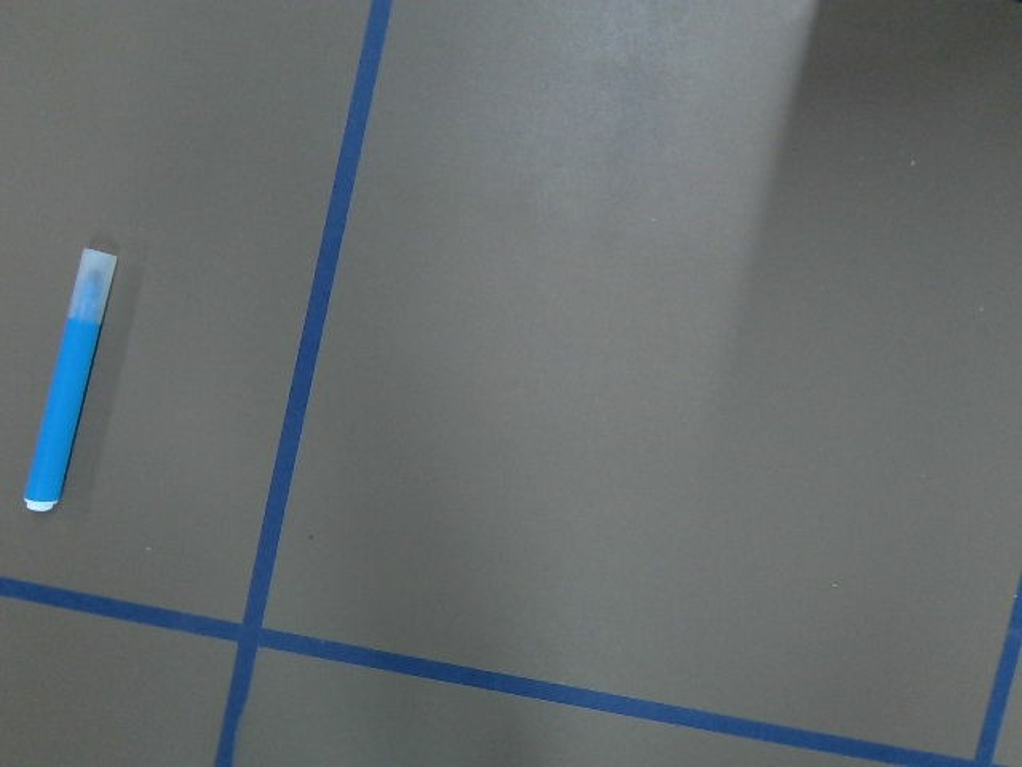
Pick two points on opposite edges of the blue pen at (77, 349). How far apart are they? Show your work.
Physical size: about 13.1 cm
Endpoints: (39, 510), (100, 253)
Size in the image = sqrt((100 - 39)^2 + (510 - 253)^2) = 264 px
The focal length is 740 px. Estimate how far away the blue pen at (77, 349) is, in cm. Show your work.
Depth = focal length * physical size / size in the image = 740 * 13.1 / 264 = 36.7 cm
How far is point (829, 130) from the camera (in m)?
0.38
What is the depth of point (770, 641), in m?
0.39
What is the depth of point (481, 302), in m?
0.38
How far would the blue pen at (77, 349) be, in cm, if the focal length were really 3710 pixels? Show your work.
Depth = focal length * physical size / size in the image = 3710 * 13.1 / 264 = 184.1 cm
